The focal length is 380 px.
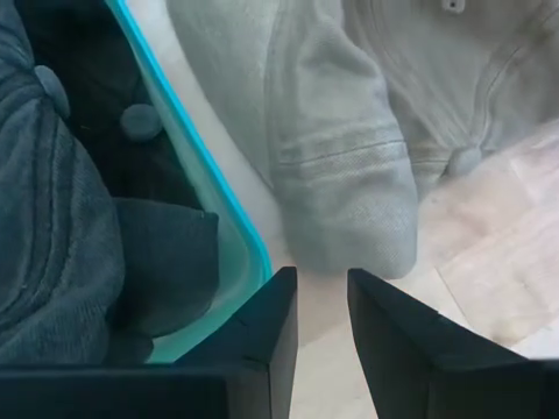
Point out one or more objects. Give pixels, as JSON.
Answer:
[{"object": "cap", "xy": [0, 198]}]

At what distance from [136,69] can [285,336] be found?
14.2 cm

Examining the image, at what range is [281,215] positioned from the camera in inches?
6.66

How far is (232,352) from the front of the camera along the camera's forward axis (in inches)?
2.40

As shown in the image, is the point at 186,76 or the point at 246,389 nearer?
the point at 246,389

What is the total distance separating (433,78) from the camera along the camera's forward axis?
153 millimetres

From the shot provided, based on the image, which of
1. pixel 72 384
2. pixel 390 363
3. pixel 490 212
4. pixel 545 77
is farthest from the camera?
pixel 490 212

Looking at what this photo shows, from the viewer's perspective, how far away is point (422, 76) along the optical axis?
6.03 inches

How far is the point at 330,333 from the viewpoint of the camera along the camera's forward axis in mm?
165

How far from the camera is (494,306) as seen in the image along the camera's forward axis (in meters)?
0.165

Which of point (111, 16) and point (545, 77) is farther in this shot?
point (111, 16)

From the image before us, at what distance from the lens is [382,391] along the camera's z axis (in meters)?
0.078

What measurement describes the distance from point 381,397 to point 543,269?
0.131 meters

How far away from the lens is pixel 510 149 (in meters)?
0.172

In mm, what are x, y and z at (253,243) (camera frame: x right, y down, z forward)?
(-11, 15, 161)

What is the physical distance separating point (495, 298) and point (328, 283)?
7.5cm

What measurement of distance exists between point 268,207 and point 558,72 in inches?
4.99

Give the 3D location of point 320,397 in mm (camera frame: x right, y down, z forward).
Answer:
(18, 82, 163)
